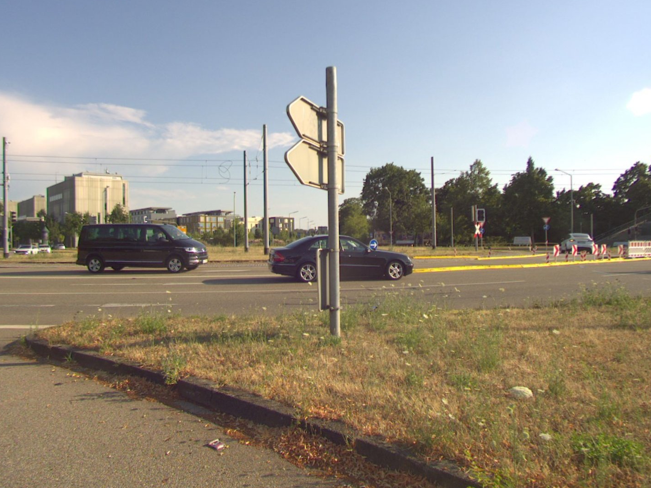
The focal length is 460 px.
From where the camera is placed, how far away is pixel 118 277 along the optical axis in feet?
51.1

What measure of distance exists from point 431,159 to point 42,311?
39.3 meters

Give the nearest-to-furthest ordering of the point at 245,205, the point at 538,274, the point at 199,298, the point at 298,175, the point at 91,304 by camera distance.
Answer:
the point at 298,175, the point at 91,304, the point at 199,298, the point at 538,274, the point at 245,205

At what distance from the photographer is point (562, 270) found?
58.1ft

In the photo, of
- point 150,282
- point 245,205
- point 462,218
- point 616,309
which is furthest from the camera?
point 462,218

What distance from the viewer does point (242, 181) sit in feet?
128

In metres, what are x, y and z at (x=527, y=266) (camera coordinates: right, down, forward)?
(8.30, 0.88, 19.49)

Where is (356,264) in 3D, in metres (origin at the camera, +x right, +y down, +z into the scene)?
(0.95, 0.63, 14.40)

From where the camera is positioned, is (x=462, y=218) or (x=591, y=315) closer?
(x=591, y=315)

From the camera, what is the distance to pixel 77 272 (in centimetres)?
1783

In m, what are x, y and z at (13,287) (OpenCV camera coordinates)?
(-9.16, 1.25, 12.88)

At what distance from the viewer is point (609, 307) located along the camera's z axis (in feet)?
27.1

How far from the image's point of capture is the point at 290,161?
500cm

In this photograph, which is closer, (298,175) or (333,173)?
(298,175)

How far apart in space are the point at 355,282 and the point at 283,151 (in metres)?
9.15

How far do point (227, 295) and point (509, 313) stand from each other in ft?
20.5

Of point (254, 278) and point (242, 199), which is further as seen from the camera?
point (242, 199)

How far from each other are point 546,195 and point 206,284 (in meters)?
60.5

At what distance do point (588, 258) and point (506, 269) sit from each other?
366 inches

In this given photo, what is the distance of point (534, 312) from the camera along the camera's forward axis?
7.58 m

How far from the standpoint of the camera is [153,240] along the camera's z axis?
1746 cm

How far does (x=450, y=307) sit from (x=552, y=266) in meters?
12.7

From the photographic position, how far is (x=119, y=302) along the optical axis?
32.3ft
